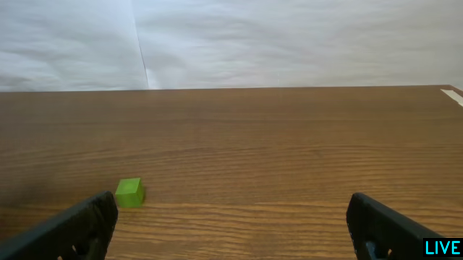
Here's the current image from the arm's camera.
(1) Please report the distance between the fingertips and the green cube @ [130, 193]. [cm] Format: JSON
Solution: {"estimate_cm": 23.6}
